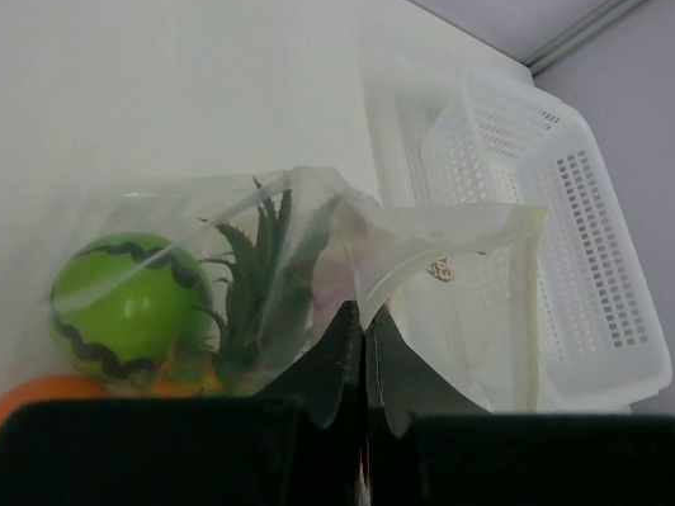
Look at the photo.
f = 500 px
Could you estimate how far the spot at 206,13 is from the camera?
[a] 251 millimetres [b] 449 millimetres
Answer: [b] 449 millimetres
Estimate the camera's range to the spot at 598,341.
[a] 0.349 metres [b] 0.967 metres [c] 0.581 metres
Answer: [c] 0.581 metres
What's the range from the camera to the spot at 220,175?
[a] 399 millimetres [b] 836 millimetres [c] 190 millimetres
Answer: [a] 399 millimetres
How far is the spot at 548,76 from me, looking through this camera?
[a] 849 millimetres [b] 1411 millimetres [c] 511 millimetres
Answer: [a] 849 millimetres
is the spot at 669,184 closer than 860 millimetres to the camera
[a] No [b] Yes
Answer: [b] Yes
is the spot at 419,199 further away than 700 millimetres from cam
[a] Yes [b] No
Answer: [b] No
